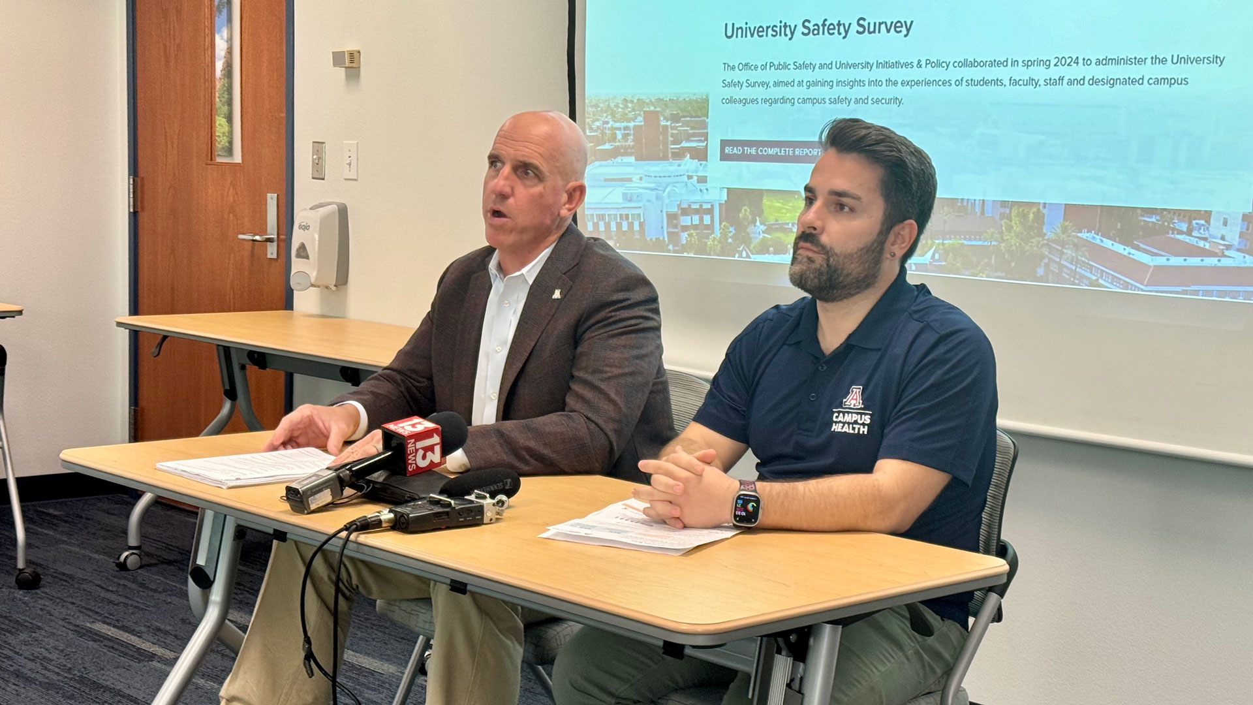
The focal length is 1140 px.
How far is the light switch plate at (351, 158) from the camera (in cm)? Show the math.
Opposite edges: (350, 140), (350, 180)
Actual size across the view ~ 15.0 cm
Size in the image = 180 - 140 = 40 px
Distance from the camera = focal length * actual size / size in the image = 1140 * 15.0 / 40 = 427.5 cm
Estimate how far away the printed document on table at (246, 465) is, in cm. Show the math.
Opposite edges: (172, 473), (334, 458)
Actual size across the view ~ 27.6 cm
Size in the image = sqrt((334 - 172)**2 + (473 - 458)**2) = 163 px
Distance from the camera = focal length * actual size / size in the image = 1140 * 27.6 / 163 = 193.0 cm
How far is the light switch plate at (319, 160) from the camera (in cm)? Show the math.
Opposite edges: (318, 141), (318, 180)
Actual size across the view ~ 15.1 cm
Size in the image = 180 - 141 = 39 px
Distance from the camera = focal length * actual size / size in the image = 1140 * 15.1 / 39 = 441.4 cm
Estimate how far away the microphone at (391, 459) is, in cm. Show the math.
Opposite edges: (285, 491), (467, 426)
Actual size across the view ~ 29.6 cm
Size in the image = sqrt((467 - 285)**2 + (491 - 426)**2) = 193 px
Distance from the camera = focal length * actual size / size in the image = 1140 * 29.6 / 193 = 174.8 cm
